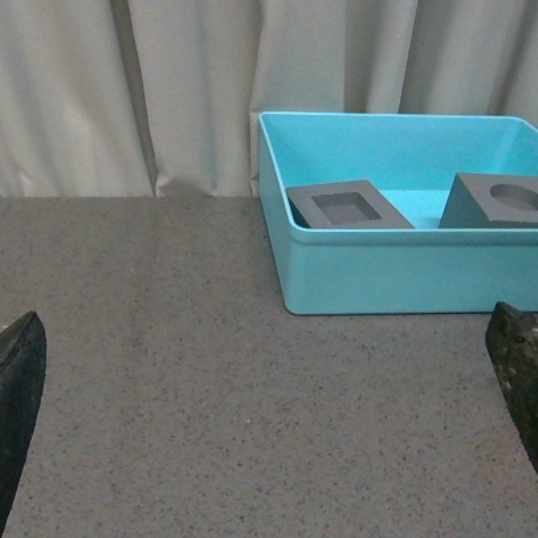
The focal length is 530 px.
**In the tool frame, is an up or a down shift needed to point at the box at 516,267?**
down

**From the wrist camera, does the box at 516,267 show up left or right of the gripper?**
right

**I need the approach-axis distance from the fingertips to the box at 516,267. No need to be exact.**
approximately 29 cm

